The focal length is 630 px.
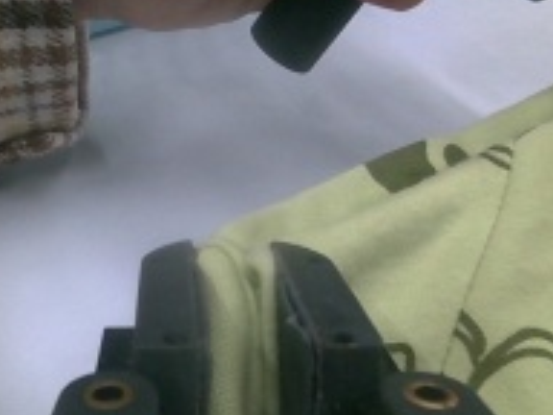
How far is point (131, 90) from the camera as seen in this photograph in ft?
0.85

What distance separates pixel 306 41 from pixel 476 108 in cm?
8.8

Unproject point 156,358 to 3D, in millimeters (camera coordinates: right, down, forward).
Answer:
(-15, 18, 74)

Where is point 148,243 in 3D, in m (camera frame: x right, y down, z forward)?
(-0.043, 0.012, 0.204)

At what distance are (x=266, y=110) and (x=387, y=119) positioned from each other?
0.152 feet

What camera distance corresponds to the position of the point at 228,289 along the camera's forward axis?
0.313 ft

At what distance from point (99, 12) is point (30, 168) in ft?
0.22

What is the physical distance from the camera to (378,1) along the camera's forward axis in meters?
0.20

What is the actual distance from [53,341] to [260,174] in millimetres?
95

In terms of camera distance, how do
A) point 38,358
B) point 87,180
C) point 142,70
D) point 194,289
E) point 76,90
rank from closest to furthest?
point 194,289 < point 38,358 < point 76,90 < point 87,180 < point 142,70

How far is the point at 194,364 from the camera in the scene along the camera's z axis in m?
0.07

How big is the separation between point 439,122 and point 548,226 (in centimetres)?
8.5

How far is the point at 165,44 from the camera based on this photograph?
0.28 metres

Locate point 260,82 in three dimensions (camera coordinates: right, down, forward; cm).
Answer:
(-0.8, -5.1, 26.5)

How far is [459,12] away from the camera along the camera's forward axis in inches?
12.01

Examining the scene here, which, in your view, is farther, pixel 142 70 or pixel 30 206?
pixel 142 70

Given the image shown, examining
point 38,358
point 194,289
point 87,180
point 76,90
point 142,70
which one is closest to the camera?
point 194,289

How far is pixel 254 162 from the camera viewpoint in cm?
23.3

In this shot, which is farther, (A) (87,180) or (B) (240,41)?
(B) (240,41)

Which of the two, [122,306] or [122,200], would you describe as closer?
[122,306]

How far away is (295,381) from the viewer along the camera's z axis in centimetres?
8.3

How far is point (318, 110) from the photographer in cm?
25.5
